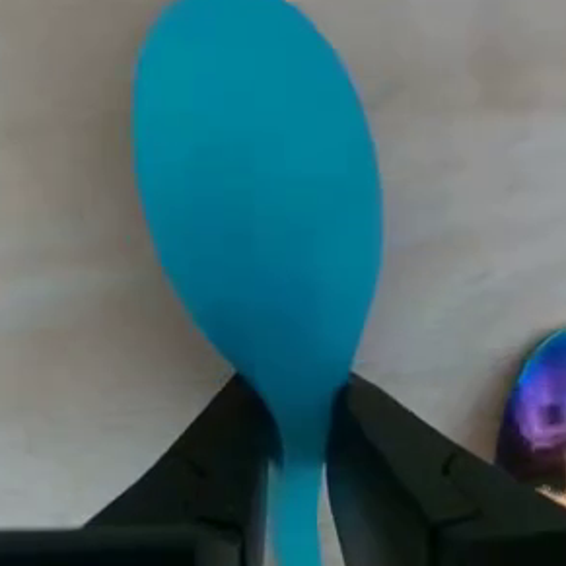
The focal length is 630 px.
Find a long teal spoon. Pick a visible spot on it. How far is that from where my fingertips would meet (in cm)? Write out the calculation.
Where the fingertips would meet: at (287, 391), depth ≈ 11.0 cm
Long teal spoon: at (251, 137), depth ≈ 9.3 cm
Ahead = object depth - fingertip depth = 9.3 - 11.0 = -1.7 cm
Right of the fingertips ≈ -0.7 cm
Down from the fingertips ≈ -4.0 cm
Total distance = √(ahead² + right² + down²) = √((-1.7)² + (-0.7)² + (-4.0)²) = 4.4 cm
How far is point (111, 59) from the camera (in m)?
0.086
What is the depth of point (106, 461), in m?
0.112
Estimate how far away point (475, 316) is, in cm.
11.6
